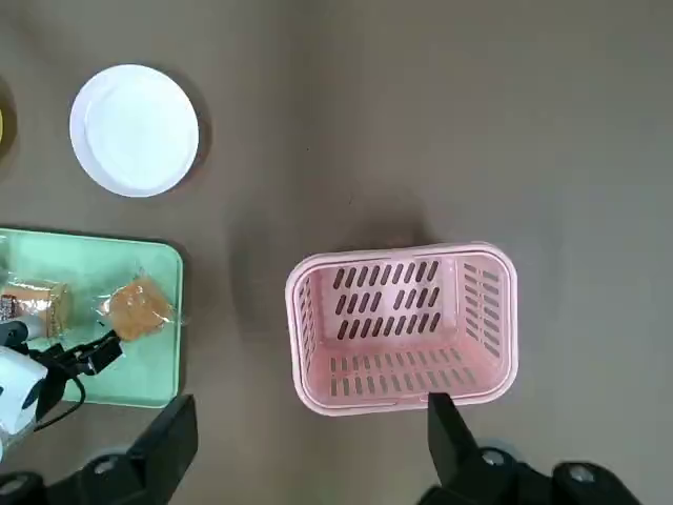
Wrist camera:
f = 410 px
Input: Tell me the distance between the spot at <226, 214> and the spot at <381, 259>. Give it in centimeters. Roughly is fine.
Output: 26 centimeters
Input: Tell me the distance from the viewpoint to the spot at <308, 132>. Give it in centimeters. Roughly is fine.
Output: 60 centimeters
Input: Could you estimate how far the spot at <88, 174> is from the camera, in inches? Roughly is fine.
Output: 23 inches
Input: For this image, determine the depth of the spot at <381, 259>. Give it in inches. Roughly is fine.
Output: 19 inches
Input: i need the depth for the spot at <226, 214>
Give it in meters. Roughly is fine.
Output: 0.62 meters
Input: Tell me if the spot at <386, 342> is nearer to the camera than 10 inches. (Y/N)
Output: N
